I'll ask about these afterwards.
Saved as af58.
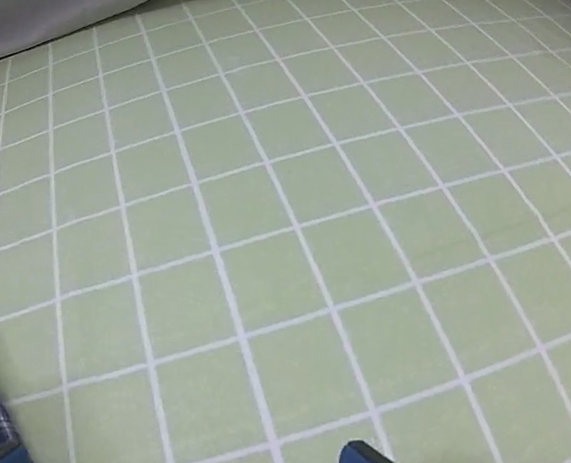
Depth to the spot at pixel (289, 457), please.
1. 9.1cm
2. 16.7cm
2. 16.7cm
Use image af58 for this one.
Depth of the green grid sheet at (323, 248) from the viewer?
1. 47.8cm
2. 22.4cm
2. 22.4cm
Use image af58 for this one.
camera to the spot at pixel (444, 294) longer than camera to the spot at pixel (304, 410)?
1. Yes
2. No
1. Yes
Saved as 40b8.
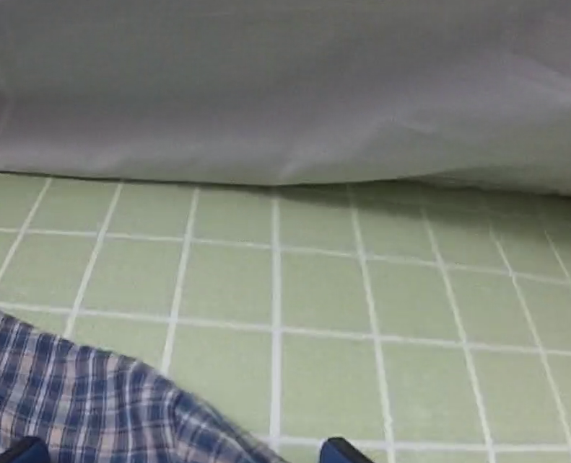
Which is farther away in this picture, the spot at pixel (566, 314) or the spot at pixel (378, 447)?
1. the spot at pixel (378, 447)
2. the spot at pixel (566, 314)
2. the spot at pixel (566, 314)
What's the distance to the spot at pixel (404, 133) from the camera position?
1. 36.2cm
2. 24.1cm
2. 24.1cm
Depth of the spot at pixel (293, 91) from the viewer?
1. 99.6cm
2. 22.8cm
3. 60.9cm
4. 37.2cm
2. 22.8cm
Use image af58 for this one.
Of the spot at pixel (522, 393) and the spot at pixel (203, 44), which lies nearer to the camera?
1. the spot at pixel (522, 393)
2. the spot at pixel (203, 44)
1. the spot at pixel (522, 393)
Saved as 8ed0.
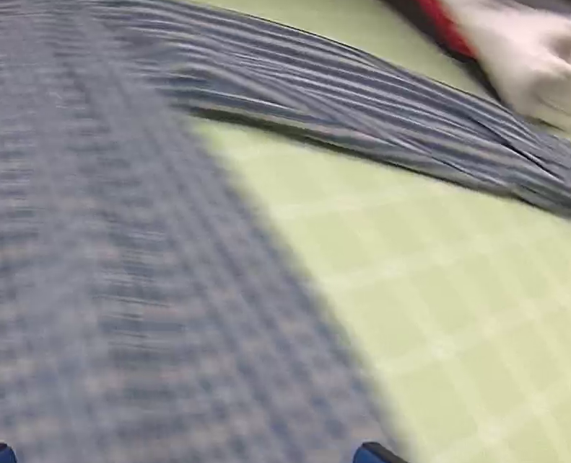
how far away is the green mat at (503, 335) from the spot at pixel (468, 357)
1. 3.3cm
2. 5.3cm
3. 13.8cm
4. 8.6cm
1. 3.3cm
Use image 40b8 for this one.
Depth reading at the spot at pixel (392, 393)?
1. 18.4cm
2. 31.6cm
1. 18.4cm
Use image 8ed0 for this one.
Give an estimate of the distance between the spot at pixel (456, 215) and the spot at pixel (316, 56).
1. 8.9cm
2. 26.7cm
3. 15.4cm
3. 15.4cm
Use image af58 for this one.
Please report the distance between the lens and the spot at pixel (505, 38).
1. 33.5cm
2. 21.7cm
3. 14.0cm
1. 33.5cm
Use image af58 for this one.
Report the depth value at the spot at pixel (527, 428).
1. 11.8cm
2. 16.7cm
2. 16.7cm
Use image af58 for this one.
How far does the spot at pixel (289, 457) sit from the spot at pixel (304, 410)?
1.8cm
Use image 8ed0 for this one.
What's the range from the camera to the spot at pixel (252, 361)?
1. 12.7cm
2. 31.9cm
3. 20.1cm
3. 20.1cm
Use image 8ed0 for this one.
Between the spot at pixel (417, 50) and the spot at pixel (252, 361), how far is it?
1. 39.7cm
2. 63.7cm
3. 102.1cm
1. 39.7cm
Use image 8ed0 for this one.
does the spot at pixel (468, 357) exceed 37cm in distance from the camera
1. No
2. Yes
1. No
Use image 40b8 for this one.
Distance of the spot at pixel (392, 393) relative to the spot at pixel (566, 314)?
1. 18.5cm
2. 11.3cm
2. 11.3cm
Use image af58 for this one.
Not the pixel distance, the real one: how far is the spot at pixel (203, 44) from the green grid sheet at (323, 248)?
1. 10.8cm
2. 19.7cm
2. 19.7cm
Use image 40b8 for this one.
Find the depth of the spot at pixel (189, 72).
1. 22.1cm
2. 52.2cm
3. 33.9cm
1. 22.1cm
